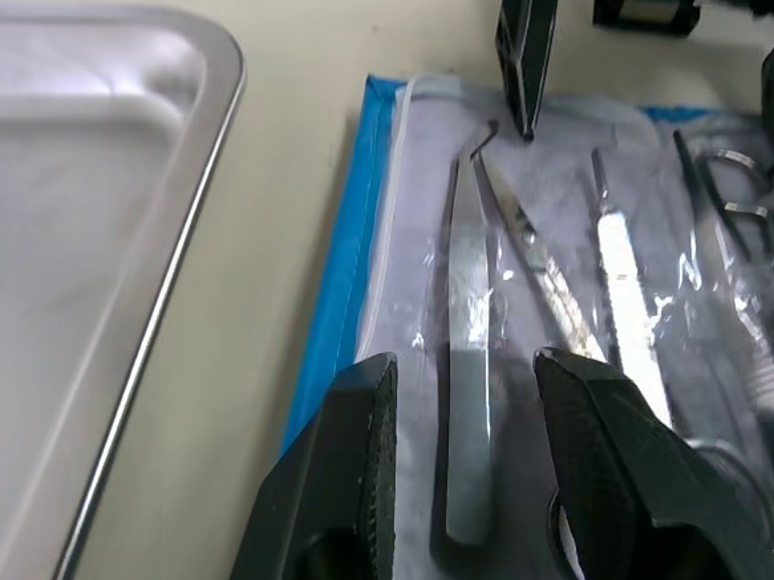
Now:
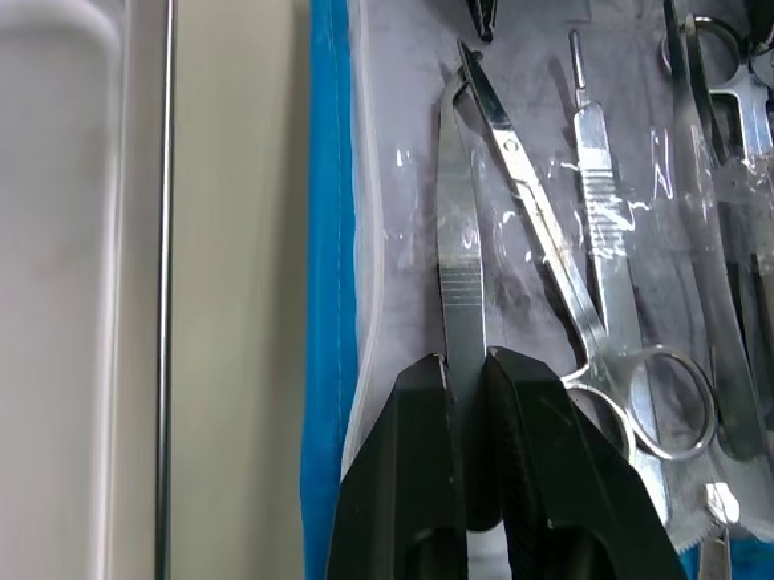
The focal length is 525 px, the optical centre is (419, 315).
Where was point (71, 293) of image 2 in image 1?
[64, 328]
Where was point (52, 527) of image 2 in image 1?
out of view
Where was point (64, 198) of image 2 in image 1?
[91, 245]
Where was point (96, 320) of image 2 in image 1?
[80, 355]
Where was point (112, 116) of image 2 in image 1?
[159, 186]
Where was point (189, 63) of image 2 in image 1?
[240, 153]
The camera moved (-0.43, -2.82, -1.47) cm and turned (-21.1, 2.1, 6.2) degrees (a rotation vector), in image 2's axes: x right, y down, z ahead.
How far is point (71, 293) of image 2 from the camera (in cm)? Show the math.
Same point in image 1: (64, 328)
Lens distortion: small
Corrected for the turn = (64, 328) rotated by (21.1, -2.1, -6.2) degrees = (10, 169)
Parallax in y = 169 - 293 = -124 px
Pixels from centre = 169 - 315 = -146 px
Depth = (focal length * move down - pixels from centre * move ahead) / parallax = (525 * (-2.82) - (-146) * (-1.47)) / (-124) = (-1480.5 - 214.62) / (-124) = -1695.12 / (-124) = 13.7 cm
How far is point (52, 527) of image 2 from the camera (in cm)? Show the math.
Same point in image 1: out of view, so can't triangulate
Estimated depth ~ 12.5 cm
